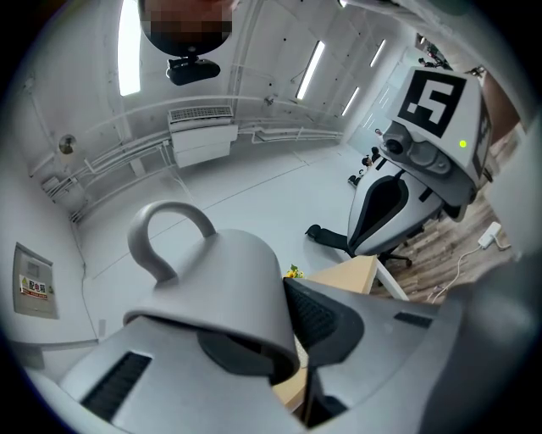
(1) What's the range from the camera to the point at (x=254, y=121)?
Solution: around 73.5 in
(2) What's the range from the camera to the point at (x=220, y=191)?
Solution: around 60.9 in
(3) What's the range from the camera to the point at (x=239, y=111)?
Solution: around 73.1 in
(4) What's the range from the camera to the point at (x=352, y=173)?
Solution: around 125.6 in
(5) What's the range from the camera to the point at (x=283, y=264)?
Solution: around 50.3 in
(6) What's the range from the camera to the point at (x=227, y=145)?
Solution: around 63.3 in
